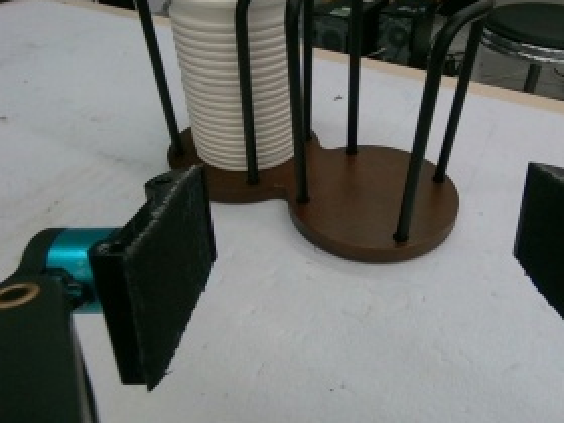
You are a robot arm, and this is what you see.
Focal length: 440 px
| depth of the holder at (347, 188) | 27.3 cm |
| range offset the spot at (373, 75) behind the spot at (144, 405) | 24.4 cm |
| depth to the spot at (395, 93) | 40.0 cm |
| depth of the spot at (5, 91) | 43.1 cm |
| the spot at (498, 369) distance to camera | 18.5 cm |
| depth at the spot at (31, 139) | 36.0 cm |
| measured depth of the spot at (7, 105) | 40.6 cm |
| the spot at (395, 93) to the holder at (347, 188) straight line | 17.2 cm |
